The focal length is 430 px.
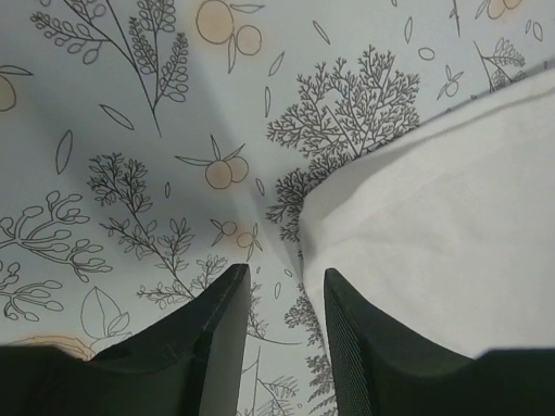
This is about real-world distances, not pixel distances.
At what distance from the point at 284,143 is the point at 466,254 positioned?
128mm

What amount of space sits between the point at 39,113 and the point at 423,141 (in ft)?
0.436

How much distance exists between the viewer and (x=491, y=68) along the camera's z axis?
0.534ft

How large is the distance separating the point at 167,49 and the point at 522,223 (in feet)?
0.647

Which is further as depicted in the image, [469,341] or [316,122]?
[469,341]

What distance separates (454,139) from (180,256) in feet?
0.390

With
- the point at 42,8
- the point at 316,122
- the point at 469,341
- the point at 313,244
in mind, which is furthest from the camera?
the point at 469,341

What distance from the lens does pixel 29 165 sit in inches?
4.86

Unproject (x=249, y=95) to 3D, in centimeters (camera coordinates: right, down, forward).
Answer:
(-0.9, -3.5, 13.5)

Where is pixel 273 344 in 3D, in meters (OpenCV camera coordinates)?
(-0.002, 0.066, 0.202)

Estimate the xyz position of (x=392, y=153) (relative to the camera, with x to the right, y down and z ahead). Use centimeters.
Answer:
(4.5, -2.1, 16.6)

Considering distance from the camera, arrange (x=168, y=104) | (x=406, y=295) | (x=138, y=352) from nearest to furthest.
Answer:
(x=138, y=352) < (x=168, y=104) < (x=406, y=295)

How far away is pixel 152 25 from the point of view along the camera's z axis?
116mm

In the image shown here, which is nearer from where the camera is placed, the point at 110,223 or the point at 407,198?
the point at 110,223

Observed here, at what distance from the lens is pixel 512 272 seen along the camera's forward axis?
0.243m

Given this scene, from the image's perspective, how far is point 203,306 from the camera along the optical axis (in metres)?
0.102

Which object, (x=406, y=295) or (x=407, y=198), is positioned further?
(x=406, y=295)

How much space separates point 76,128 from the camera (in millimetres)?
123

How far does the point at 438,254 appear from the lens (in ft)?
0.688

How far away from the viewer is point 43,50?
0.363ft

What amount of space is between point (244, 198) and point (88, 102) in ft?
0.194

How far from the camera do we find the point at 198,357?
2.86 inches

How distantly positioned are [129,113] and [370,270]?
0.127 metres
